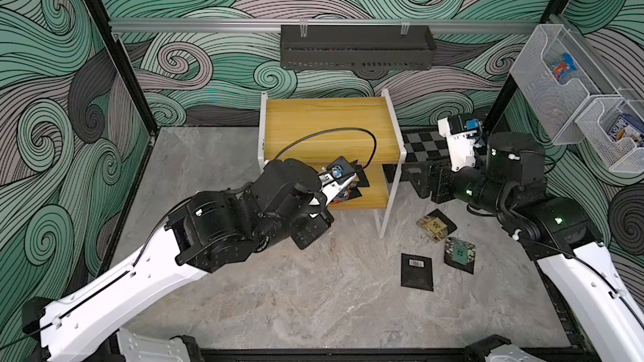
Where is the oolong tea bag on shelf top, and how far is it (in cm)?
(433, 228), 97.6 cm
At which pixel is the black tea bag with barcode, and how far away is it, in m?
(416, 271), 0.904 m
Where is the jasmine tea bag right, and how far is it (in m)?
(460, 254), 0.929 m
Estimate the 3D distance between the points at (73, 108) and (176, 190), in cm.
35.0
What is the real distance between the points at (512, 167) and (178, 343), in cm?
62.4
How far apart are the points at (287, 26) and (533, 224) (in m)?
0.753
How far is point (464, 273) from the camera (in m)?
0.902
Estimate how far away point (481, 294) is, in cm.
86.7
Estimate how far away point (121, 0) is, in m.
0.936
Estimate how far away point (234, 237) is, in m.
0.383
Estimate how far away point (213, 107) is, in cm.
124.0
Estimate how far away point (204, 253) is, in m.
0.375
